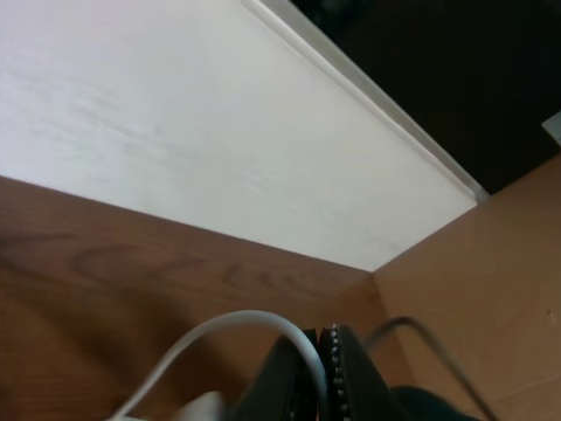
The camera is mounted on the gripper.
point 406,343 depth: 97.8 cm.
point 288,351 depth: 7.7 cm.
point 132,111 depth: 47.0 cm.
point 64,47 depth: 39.3 cm.
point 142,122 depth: 48.4 cm.
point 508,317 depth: 81.7 cm.
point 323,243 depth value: 87.1 cm.
